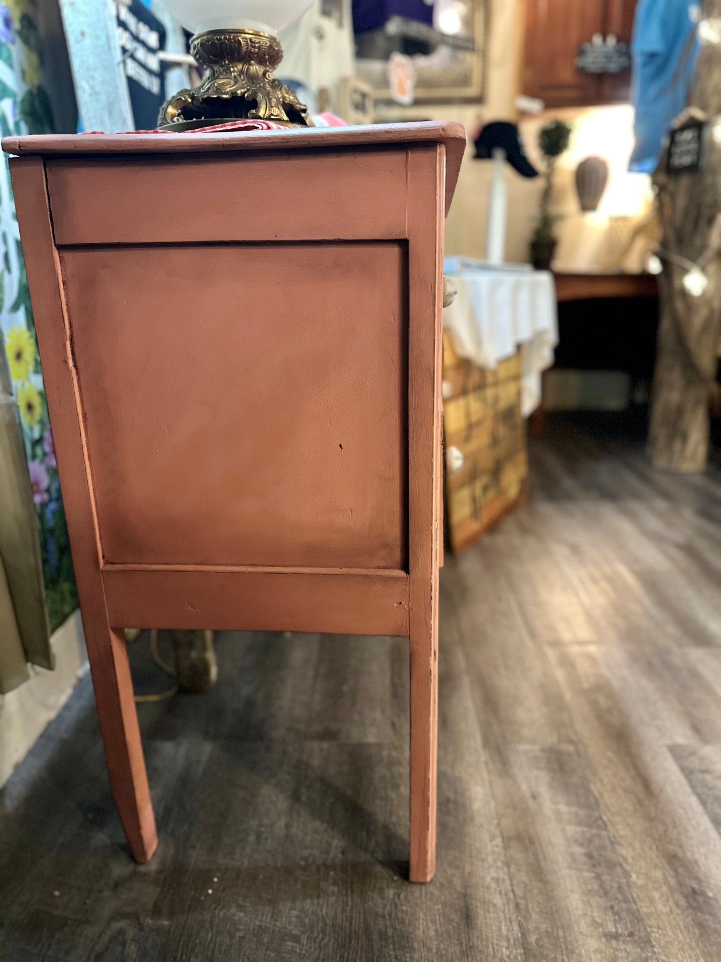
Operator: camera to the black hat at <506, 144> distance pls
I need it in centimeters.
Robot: ~219.8 cm
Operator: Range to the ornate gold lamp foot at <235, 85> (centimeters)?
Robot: ~88.7 cm
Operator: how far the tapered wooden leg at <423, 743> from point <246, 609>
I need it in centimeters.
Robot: ~24.0 cm
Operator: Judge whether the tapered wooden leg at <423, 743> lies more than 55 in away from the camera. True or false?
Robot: False
